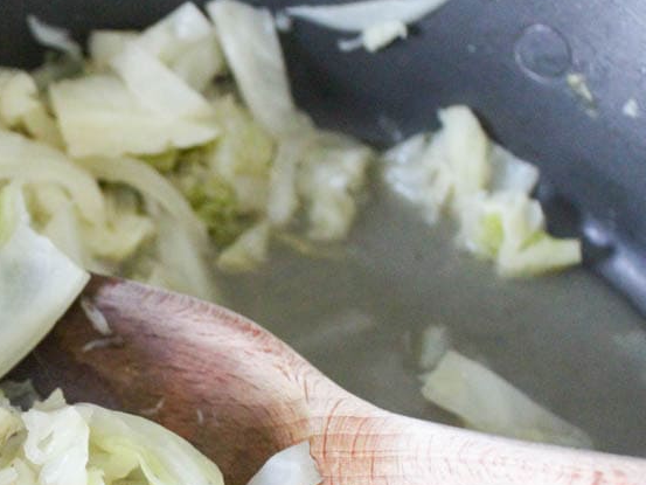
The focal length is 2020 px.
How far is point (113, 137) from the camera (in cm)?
50.7
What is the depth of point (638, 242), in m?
0.52
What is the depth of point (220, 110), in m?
0.53
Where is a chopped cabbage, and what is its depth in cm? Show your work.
Location: (494, 403)
Endpoints: (428, 373), (589, 447)
Span in the image = √((589 − 428)² + (447 − 373)²) = 177 px
Real span ≈ 4.3 cm
Depth = focal length × real span / span in the image = 2020 × 4.3 / 177 = 49.1 cm
